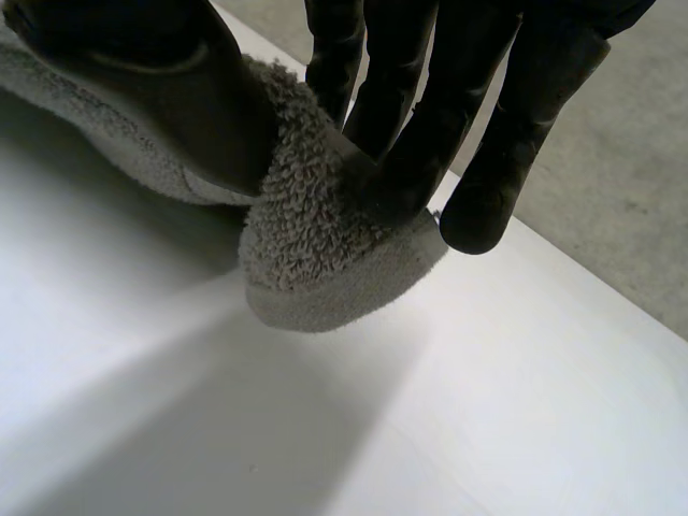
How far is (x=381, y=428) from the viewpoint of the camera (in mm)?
200

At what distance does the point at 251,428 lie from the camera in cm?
16.9

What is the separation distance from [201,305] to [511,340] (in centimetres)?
23.7

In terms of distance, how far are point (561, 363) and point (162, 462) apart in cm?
30.5

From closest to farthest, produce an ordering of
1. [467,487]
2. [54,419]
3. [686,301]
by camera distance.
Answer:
[54,419]
[467,487]
[686,301]

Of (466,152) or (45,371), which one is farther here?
(466,152)

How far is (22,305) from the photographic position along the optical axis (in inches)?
6.32

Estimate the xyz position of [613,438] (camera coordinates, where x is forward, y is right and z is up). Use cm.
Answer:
(28.9, 18.8, -12.7)

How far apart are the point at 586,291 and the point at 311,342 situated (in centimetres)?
45.0

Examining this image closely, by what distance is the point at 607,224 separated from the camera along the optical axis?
607 mm

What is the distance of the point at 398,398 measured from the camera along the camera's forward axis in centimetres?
22.0

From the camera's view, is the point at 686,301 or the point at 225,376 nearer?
the point at 225,376

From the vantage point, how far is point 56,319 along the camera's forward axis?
0.16 m

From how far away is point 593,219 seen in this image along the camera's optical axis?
24.17 inches

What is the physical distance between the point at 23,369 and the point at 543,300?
43.1 cm

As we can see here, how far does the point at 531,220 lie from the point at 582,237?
0.07 meters

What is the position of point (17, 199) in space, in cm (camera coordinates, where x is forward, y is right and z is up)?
(19.8, -15.2, 2.6)

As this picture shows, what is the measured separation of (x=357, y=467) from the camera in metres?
0.18

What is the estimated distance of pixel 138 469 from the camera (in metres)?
0.14

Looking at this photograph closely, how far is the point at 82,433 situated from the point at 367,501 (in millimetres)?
108

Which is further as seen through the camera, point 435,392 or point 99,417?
point 435,392

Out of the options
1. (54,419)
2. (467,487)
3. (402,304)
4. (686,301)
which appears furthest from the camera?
(686,301)

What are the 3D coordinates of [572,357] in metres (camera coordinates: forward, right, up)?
(0.357, 0.197, -0.087)
